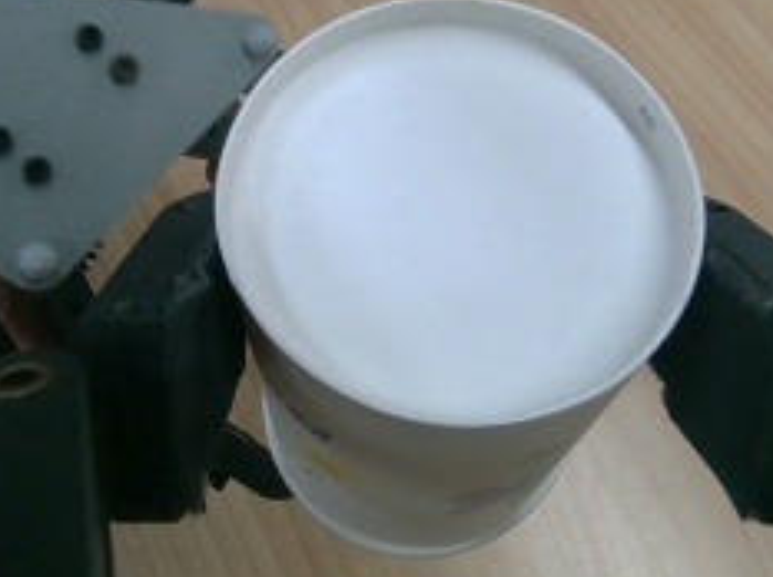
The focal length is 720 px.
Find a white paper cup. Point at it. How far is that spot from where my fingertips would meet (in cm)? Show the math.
Where the fingertips would meet: at (434, 237), depth: about 11.2 cm
White paper cup: at (462, 217), depth: about 7.9 cm
Forward = object depth - fingertip depth = 7.9 - 11.2 = -3.3 cm
Right of the fingertips: about 0.1 cm
Down from the fingertips: about -0.4 cm
Straight-line distance = sqrt(forward^2 + right^2 + down^2) = sqrt((-3.3)^2 + 0.1^2 + (-0.4)^2) = 3.3 cm
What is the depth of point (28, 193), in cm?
12.1
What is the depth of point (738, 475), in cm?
7.8
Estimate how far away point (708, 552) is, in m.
0.271
